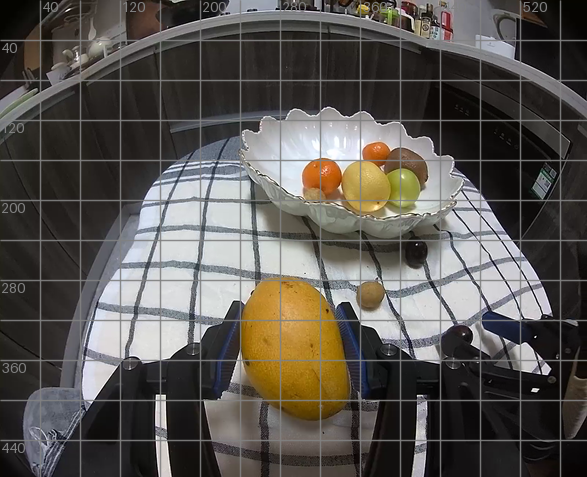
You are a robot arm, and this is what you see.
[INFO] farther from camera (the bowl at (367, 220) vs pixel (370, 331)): bowl at (367, 220)
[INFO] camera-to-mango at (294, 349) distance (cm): 9
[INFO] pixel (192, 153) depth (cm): 38
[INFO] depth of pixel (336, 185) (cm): 24
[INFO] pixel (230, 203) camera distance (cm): 27
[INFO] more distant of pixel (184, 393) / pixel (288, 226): pixel (288, 226)
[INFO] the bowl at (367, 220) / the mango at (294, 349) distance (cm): 12
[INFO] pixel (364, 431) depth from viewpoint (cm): 11
